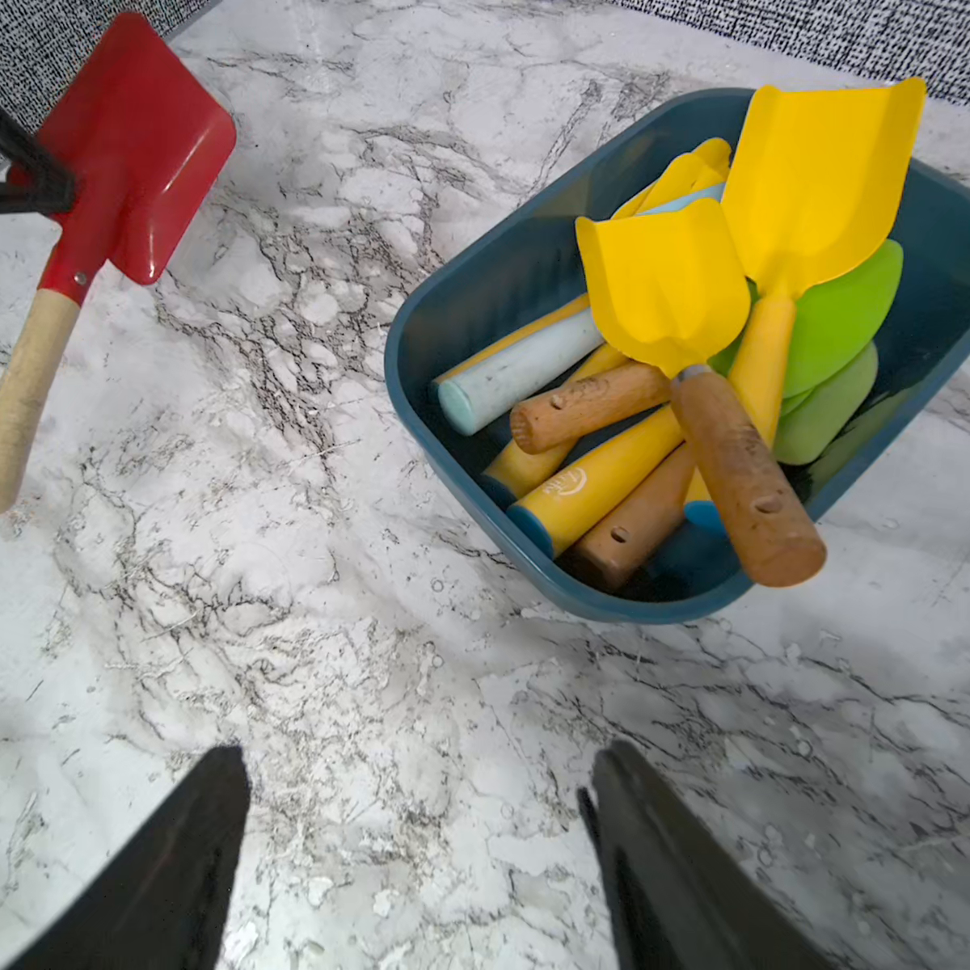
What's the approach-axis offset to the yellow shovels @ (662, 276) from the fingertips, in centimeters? approx. 20.2 cm
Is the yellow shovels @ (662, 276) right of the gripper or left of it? right
